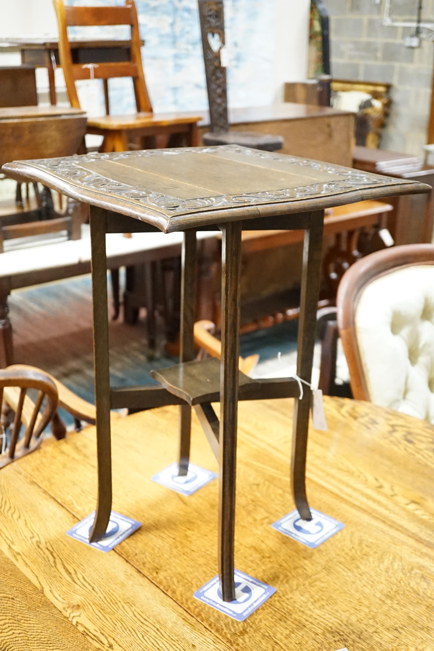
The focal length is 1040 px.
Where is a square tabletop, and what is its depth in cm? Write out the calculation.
Position in the image: (207, 183)
Opposite edges: (2, 170), (429, 190)
Size in the image = sqrt((429 - 2)^2 + (190 - 170)^2) = 427 px
Real size: about 67.1 cm
Distance from the camera = focal length * real size / size in the image = 1040 * 67.1 / 427 = 163.4 cm
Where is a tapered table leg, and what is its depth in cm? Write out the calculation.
Position in the image: (229, 404)
Opposite edges: (226, 599), (231, 222)
Size in the image = sqrt((231 - 226)^2 + (599 - 222)^2) = 377 px
Real size: about 61.0 cm
Distance from the camera = focal length * real size / size in the image = 1040 * 61.0 / 377 = 168.3 cm
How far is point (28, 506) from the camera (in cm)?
198.7
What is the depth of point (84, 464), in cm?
215.3
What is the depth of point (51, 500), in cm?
201.3
